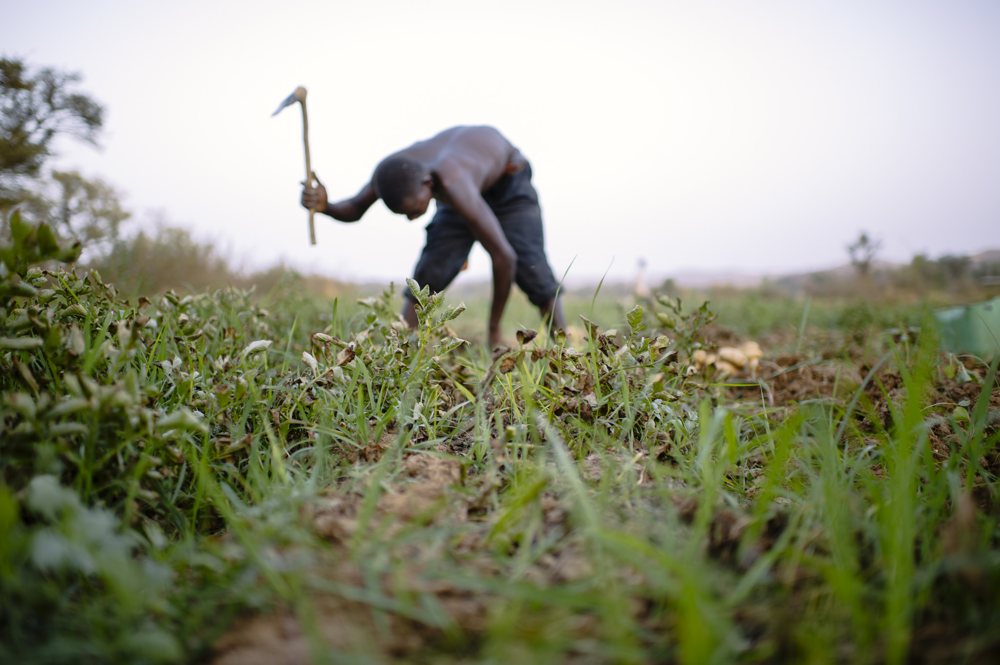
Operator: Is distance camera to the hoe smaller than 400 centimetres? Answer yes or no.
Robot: yes
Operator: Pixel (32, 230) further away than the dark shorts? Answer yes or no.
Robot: no
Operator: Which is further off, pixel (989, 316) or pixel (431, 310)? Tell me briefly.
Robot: I'd go with pixel (989, 316).
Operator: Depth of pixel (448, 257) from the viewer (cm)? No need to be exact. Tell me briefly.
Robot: Pixel (448, 257) sits about 265 centimetres away.
